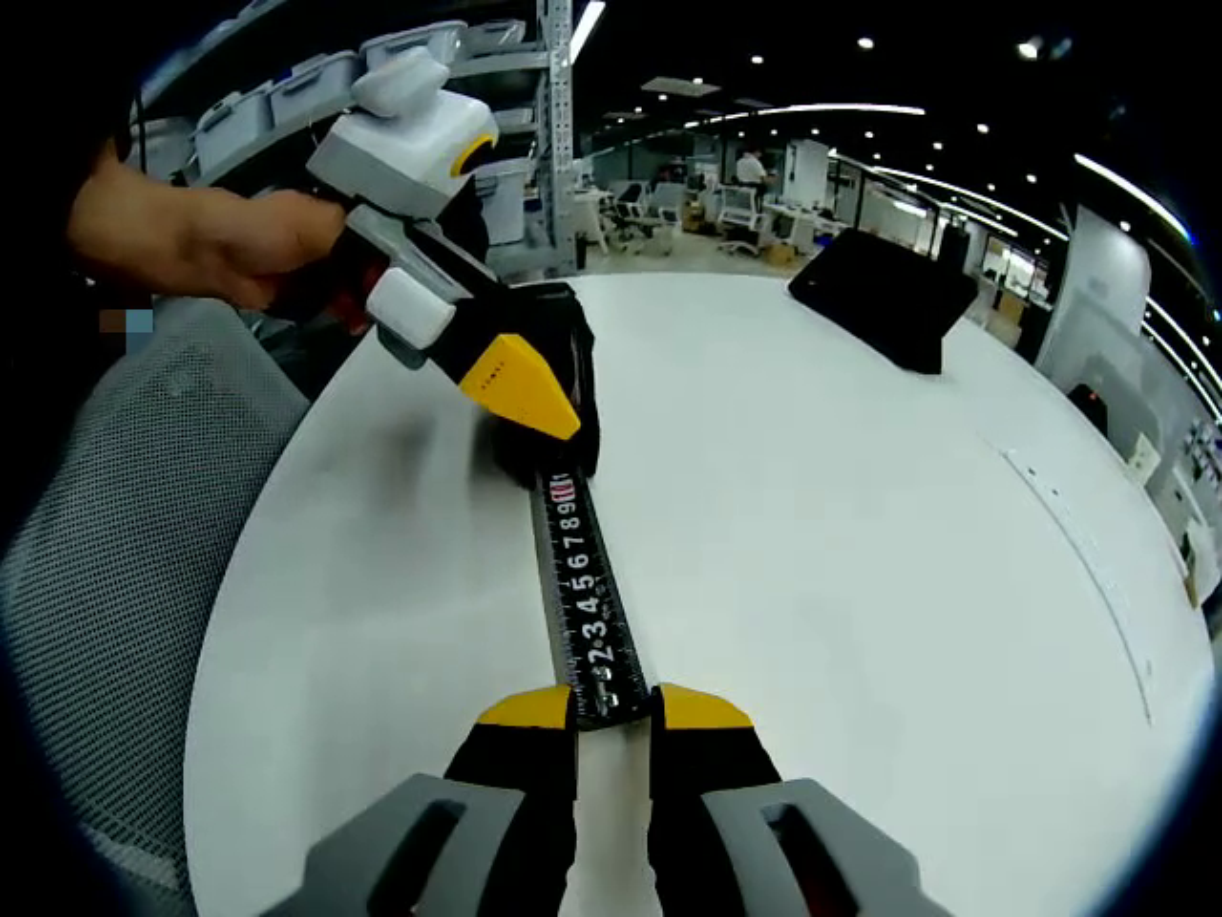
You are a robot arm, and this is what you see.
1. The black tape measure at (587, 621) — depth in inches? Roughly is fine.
Looks like 5 inches.
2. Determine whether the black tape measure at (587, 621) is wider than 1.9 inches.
no
